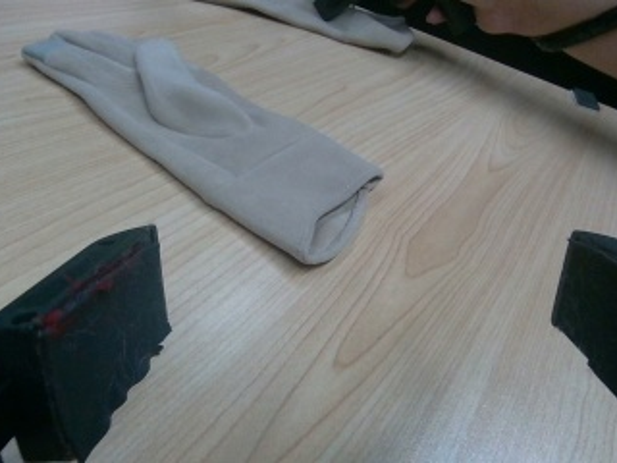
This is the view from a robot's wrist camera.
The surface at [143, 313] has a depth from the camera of 8.1 centimeters.
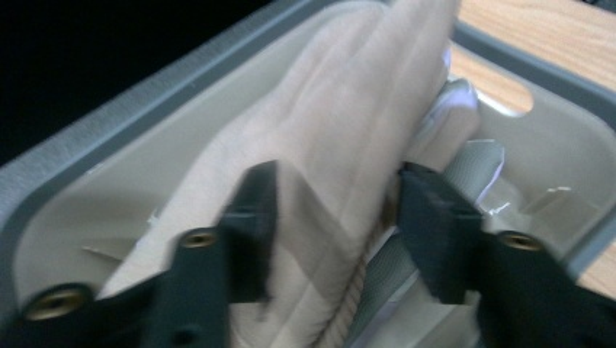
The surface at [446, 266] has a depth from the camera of 7.5 centimeters.
